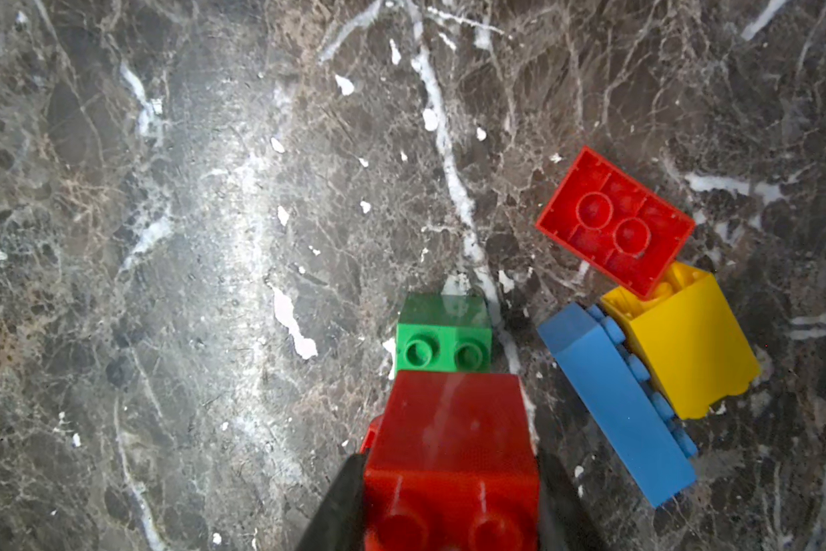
What depth would a depth sensor at the camera report for the loose red plastic brick at pixel <611, 220> in centimetres?

16.1

How wide does the loose red plastic brick at pixel <611, 220> measure in centimetres?

3.2

Looking at this picture, how long is the loose red plastic brick at pixel <611, 220> in centimetres?

4.7

Estimate how far the yellow plastic brick at pixel <686, 342> lies from the flat light blue plastic brick at pixel <615, 403> in the physical scene. Use centimetres.

3.1

What's the distance to the light green studded brick at pixel <443, 338> from the camera position in centimetres?

14.7

